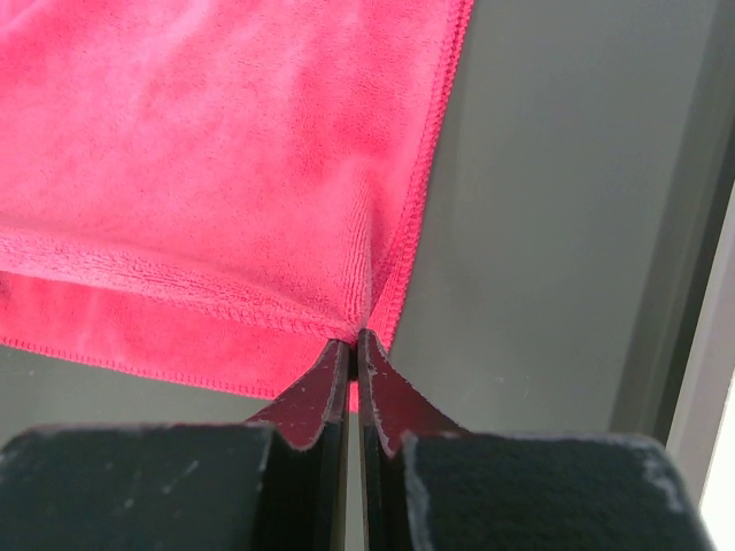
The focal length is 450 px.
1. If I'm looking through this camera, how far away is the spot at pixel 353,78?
Along the camera's viewing axis, the spot at pixel 353,78 is 222 millimetres out.
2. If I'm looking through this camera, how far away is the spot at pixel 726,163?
Along the camera's viewing axis, the spot at pixel 726,163 is 200 millimetres out.
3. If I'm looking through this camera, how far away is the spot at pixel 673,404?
Along the camera's viewing axis, the spot at pixel 673,404 is 201 millimetres out.
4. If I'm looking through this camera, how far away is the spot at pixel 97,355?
Along the camera's viewing axis, the spot at pixel 97,355 is 241 millimetres out.
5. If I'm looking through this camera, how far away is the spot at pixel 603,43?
Along the camera's viewing axis, the spot at pixel 603,43 is 208 millimetres out.
